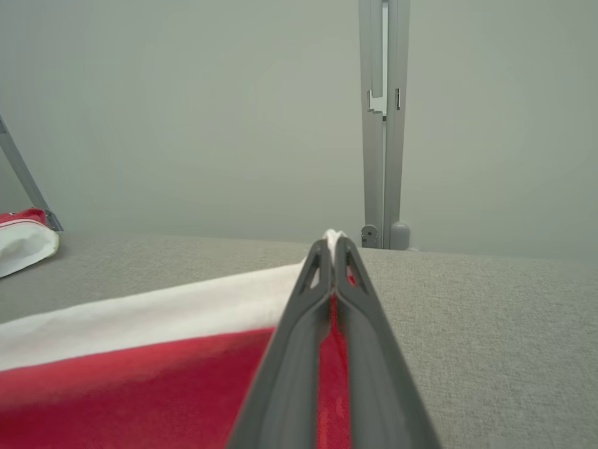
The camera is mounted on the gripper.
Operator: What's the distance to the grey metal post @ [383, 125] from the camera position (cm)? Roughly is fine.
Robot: Depth: 47 centimeters.
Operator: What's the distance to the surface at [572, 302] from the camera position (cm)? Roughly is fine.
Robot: Depth: 23 centimeters.
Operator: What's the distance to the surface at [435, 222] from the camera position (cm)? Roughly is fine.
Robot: Depth: 51 centimeters.
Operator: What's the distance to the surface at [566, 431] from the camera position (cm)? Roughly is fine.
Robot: Depth: 15 centimeters.
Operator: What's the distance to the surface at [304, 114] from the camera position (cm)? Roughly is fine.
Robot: Depth: 50 centimeters.
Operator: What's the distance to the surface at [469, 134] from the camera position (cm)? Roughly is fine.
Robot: Depth: 44 centimeters.
